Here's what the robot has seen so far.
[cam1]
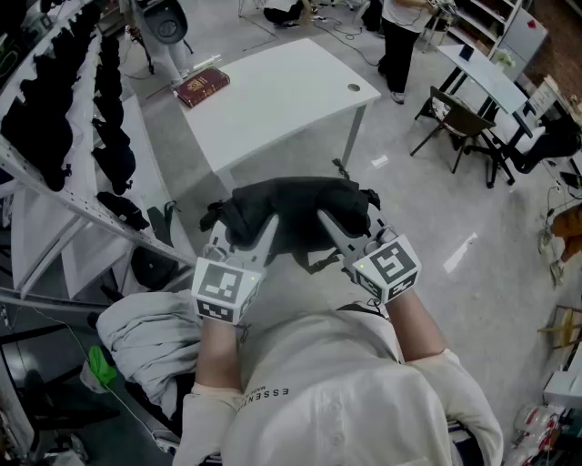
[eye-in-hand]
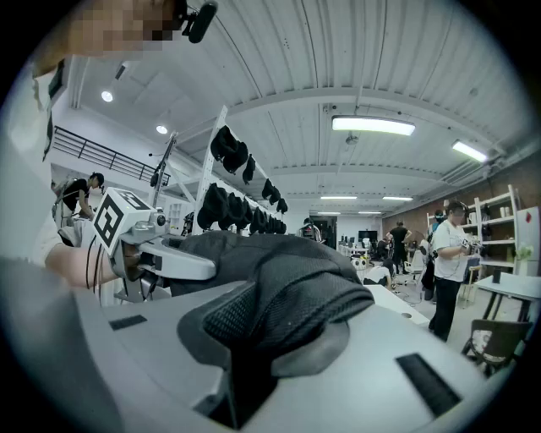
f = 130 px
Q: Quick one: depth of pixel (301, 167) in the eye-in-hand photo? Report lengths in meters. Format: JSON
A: {"value_m": 3.03}
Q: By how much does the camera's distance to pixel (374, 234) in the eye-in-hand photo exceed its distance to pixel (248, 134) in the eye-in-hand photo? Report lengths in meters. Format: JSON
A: {"value_m": 2.67}
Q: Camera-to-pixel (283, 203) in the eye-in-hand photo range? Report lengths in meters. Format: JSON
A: {"value_m": 2.16}
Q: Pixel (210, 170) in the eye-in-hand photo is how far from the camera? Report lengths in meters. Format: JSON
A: {"value_m": 0.65}
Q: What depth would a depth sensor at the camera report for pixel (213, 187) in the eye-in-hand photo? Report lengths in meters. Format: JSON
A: {"value_m": 0.64}
